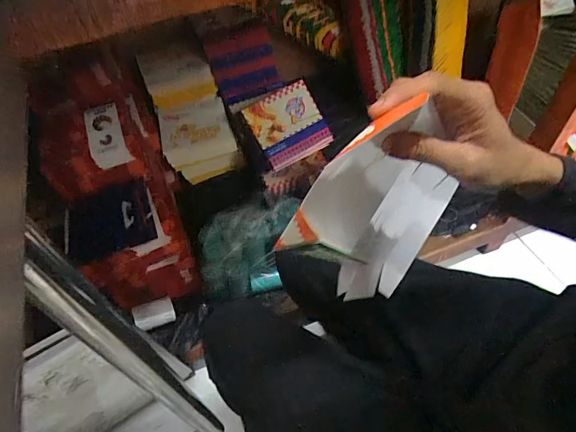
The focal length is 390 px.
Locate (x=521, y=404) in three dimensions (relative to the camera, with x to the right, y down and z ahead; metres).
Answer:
(0.219, 0.177, 0.367)

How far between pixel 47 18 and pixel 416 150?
0.992ft

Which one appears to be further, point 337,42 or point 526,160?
point 337,42

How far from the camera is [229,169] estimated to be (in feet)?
3.57

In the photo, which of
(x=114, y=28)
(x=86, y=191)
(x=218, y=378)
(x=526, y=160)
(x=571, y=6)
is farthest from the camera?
(x=571, y=6)

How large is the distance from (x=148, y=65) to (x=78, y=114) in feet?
0.89

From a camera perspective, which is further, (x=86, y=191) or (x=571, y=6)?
(x=571, y=6)

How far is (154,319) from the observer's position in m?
0.81

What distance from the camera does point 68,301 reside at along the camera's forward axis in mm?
280

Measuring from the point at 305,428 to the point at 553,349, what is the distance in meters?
0.27

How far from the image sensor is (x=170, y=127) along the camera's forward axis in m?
1.12

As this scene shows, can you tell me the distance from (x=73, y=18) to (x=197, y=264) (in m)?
0.63

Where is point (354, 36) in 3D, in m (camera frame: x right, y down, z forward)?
(0.184, -0.500, 1.109)

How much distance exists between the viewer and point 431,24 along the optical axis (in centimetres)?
99.7

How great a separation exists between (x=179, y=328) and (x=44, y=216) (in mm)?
354

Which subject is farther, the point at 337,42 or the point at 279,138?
the point at 337,42

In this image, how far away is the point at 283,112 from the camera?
0.96m

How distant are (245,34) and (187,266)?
0.68m

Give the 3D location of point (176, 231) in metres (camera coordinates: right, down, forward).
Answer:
(-0.211, 0.030, 0.733)

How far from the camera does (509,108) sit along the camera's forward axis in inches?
41.06

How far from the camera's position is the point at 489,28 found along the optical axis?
107.7cm

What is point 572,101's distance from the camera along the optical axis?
696 millimetres

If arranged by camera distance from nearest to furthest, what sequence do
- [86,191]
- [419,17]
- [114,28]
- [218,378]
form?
[114,28] → [218,378] → [86,191] → [419,17]
